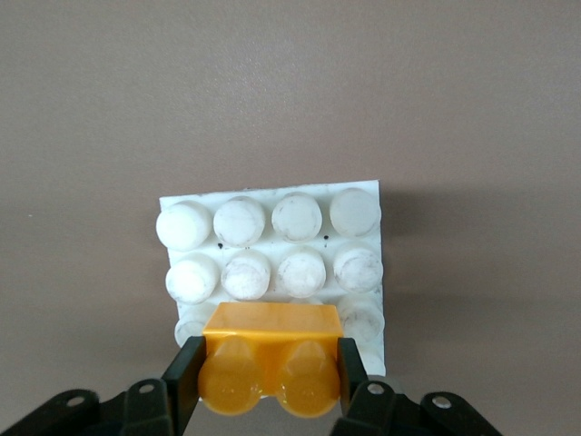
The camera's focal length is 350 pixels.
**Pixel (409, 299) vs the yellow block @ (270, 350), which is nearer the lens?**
yellow block @ (270, 350)

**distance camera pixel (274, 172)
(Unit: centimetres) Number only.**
20.8

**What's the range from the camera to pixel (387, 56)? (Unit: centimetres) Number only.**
19.3

